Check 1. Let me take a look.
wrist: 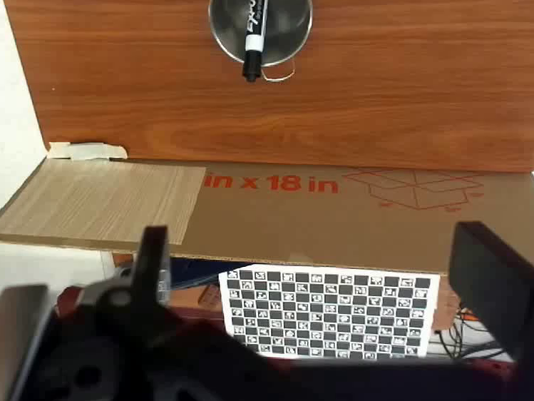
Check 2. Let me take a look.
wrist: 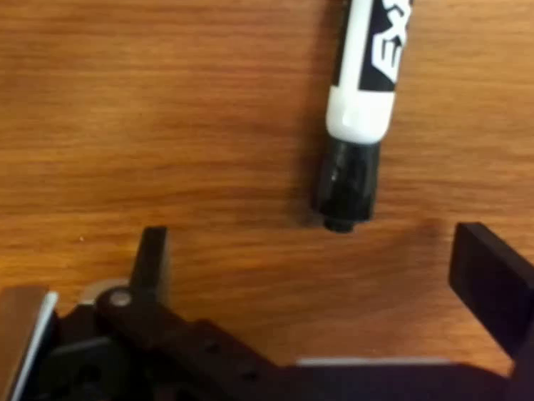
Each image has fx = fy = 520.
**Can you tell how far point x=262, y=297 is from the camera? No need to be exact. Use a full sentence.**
Along the camera's viewing axis, point x=262, y=297 is 18 cm out.

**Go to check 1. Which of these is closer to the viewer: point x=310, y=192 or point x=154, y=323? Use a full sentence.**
Comparing point x=310, y=192 with point x=154, y=323, the nearer to the camera is point x=154, y=323.

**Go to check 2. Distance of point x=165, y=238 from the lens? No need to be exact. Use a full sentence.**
Measured from the camera, point x=165, y=238 is 15 cm away.

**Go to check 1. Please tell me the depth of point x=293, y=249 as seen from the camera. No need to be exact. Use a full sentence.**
The image puts point x=293, y=249 at a depth of 54 cm.

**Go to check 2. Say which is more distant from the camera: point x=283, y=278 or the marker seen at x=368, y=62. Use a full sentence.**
Comparing point x=283, y=278 with the marker seen at x=368, y=62, the object at greater depth is point x=283, y=278.

